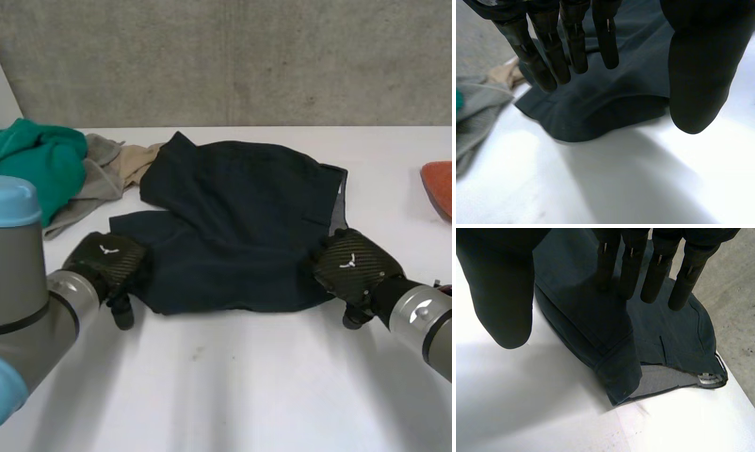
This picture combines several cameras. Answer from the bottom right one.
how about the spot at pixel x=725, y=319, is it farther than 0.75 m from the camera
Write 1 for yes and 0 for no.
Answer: 0
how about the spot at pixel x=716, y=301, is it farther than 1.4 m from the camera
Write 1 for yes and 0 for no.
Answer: 0
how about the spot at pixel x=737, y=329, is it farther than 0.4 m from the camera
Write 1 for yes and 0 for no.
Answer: 1
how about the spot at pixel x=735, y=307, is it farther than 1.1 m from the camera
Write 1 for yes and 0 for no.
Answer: 0
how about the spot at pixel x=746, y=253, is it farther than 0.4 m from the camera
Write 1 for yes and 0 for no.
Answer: 1
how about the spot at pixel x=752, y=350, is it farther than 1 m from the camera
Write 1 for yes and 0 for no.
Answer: 0
